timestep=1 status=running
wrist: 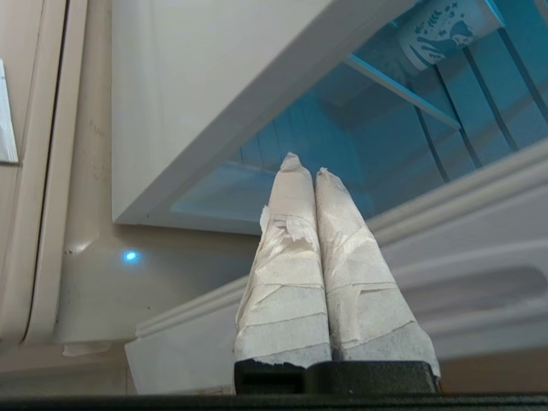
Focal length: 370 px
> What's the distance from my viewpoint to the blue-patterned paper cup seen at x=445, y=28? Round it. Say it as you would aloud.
Fourteen inches
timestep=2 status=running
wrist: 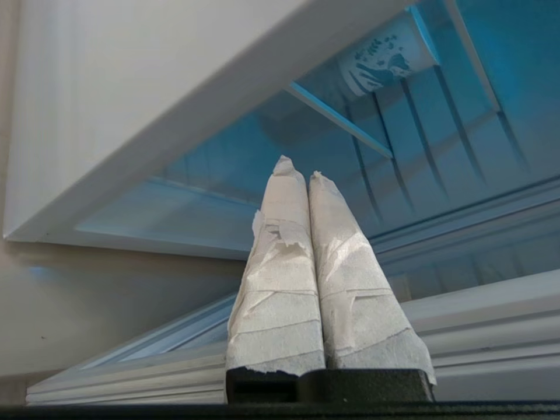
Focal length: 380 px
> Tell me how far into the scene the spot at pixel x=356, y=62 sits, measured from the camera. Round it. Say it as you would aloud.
Fifteen inches
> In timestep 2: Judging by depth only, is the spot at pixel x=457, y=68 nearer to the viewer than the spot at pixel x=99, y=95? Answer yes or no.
No
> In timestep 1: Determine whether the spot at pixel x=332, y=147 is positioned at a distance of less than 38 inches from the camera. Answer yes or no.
Yes
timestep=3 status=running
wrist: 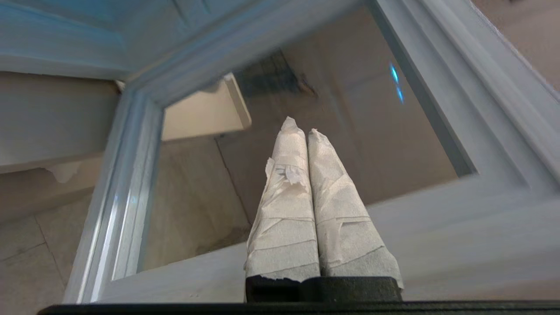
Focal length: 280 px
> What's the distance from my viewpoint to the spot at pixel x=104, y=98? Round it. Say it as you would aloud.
Seventeen inches
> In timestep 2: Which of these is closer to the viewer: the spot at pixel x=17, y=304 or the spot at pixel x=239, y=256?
The spot at pixel x=17, y=304
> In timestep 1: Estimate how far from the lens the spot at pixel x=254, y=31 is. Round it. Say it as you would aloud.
Eight inches
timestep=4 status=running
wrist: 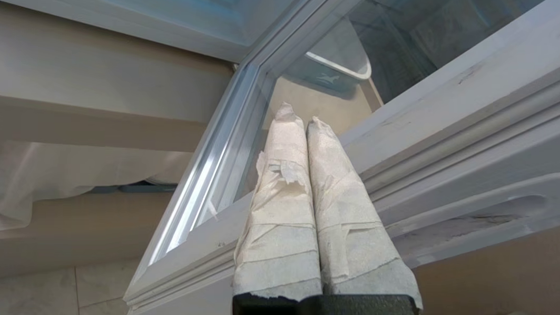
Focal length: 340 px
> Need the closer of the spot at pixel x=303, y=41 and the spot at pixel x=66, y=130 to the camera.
The spot at pixel x=66, y=130
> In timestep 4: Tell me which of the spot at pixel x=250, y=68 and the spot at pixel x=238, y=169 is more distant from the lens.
The spot at pixel x=250, y=68
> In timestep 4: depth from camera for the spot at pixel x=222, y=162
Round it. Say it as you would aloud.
Fifteen inches
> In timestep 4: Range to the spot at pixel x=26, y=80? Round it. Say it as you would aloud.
Twelve inches
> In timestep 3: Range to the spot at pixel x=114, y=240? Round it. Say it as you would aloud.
Fourteen inches
